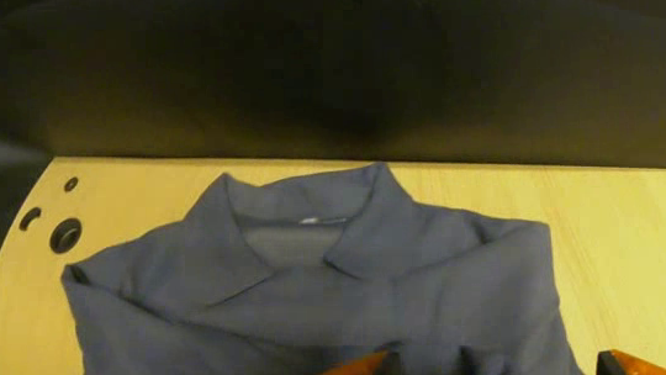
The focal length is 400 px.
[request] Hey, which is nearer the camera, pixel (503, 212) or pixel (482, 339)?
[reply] pixel (482, 339)
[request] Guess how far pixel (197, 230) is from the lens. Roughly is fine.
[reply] about 0.37 m
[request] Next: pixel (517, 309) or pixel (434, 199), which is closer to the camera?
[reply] pixel (517, 309)
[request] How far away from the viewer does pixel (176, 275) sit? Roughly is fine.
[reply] about 0.33 m
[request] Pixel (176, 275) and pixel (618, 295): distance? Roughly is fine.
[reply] about 0.38 m
